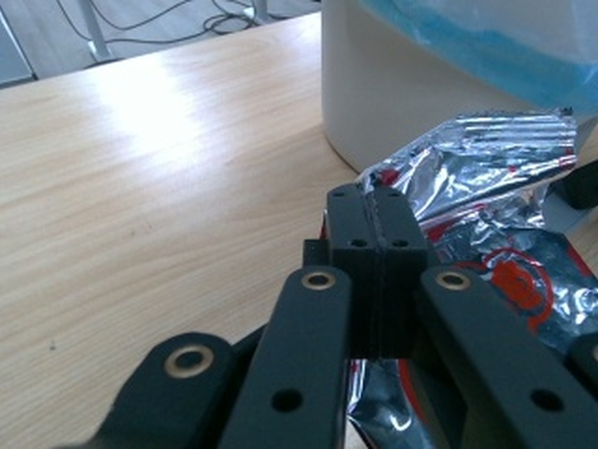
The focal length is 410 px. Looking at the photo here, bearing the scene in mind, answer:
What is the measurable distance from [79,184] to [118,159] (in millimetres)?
33

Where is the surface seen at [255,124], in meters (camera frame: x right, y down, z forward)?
(-0.036, -0.085, 0.351)

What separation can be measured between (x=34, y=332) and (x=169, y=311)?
0.223 ft

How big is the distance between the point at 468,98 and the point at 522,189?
10.1 centimetres

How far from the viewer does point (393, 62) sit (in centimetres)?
21.7

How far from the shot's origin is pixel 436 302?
0.228 ft

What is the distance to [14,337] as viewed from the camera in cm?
22.5

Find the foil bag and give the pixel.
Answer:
(503, 272)

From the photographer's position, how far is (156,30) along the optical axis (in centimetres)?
194.7

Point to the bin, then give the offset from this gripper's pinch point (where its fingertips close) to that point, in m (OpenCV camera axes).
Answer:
(389,96), offset (0.039, -0.071, 0.128)

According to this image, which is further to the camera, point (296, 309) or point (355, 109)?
point (355, 109)

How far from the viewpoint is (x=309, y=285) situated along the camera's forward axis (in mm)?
78

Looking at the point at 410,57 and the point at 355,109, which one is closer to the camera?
the point at 410,57

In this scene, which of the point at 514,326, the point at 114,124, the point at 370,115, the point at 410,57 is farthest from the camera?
the point at 114,124

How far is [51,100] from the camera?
380 mm

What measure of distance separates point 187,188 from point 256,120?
96 millimetres

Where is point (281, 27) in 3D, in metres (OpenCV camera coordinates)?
(-0.020, -0.236, 0.488)

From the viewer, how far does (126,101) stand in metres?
0.38

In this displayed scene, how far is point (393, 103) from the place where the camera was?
23.6 centimetres
